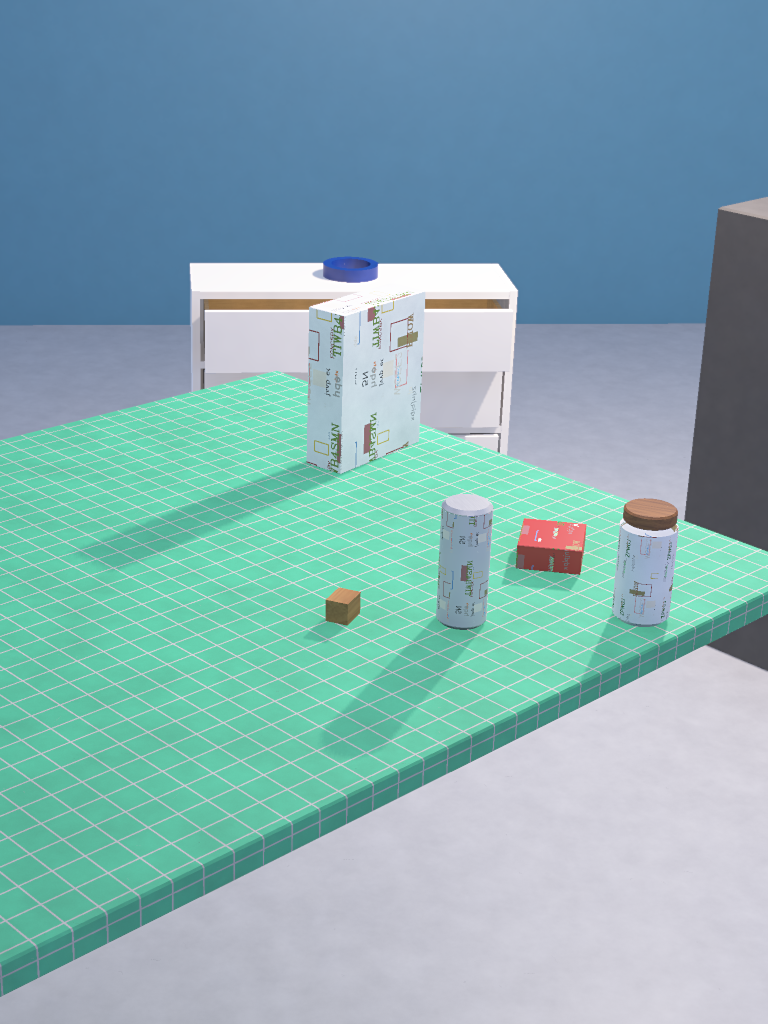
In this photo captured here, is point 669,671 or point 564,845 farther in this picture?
point 669,671

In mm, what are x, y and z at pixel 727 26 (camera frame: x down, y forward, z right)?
(-1482, 5198, 1049)

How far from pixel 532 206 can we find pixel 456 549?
12.359 ft

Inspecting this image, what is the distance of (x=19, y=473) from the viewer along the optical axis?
2.13 meters

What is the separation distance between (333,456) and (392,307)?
203mm

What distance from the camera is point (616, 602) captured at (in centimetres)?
179.1

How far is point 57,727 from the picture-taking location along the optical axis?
1554mm

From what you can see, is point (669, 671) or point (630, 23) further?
point (630, 23)

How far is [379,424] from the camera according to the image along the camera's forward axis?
7.228ft

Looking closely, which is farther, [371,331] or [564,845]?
[564,845]

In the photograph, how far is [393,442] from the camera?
2238mm

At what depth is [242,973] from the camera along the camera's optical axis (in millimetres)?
2402

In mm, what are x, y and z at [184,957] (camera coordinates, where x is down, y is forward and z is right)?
(636, 2431, -285)

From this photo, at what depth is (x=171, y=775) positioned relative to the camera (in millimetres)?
1485

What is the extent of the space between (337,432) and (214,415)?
0.903 feet

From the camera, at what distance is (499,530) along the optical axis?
6.606 feet

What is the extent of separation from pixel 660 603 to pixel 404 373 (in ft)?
1.91
